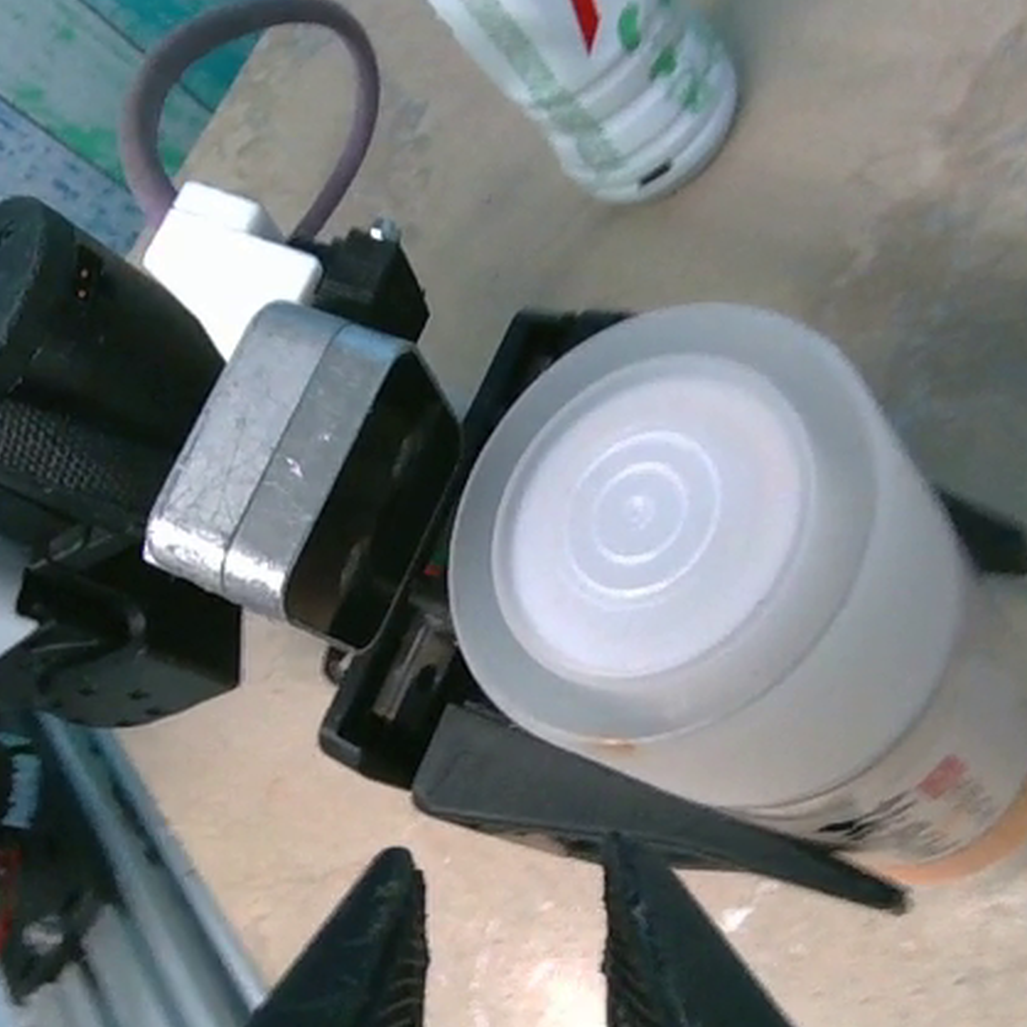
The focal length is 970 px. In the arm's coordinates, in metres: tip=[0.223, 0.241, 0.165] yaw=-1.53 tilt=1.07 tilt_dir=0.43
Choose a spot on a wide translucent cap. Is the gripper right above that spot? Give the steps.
Wide translucent cap: pixel (659, 534)
Going straight down, the gripper lands at: (941, 972)
Error right in the picture ≈ 0.016 m, after correcting for the viewing angle (in raw pixels, the point is left of the landing spot)
Error up in the picture ≈ 0.038 m
Picture right, in the arm's axes = (cos(yaw), sin(yaw)) = (cos(-1.53), sin(-1.53)) = (0.041, -0.999)
Picture up, in the arm's axes = (-sin(yaw), cos(yaw)) = (0.999, 0.041)
Move = error right * picture right + error up * picture up = 0.016 * (0.041, -0.999) + 0.038 * (0.999, 0.041) = (0.039, -0.014) m
Goal = tip + move = (0.223, 0.241) + (0.039, -0.014) = (0.262, 0.227) m
Length of the move = sqrt(0.039^2 + (-0.014)^2) = 0.041 m
Lined up (within 0.02 m)? 0.041 >= 0.02, so no
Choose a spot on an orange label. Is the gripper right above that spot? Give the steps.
Orange label: pixel (974, 812)
Going straight down, the gripper lands at: (941, 972)
Error right in the picture ≈ 0.025 m
Error up in the picture ≈ 0.022 m
Picture right, in the arm's axes = (cos(yaw), sin(yaw)) = (cos(-1.53), sin(-1.53)) = (0.041, -0.999)
Picture up, in the arm's axes = (-sin(yaw), cos(yaw)) = (0.999, 0.041)
Move = error right * picture right + error up * picture up = 0.025 * (0.041, -0.999) + 0.022 * (0.999, 0.041) = (0.023, -0.024) m
Goal = tip + move = (0.223, 0.241) + (0.023, -0.024) = (0.246, 0.217) m
Length of the move = sqrt(0.023^2 + (-0.024)^2) = 0.033 m
Lined up (within 0.02 m)? 0.033 >= 0.02, so no
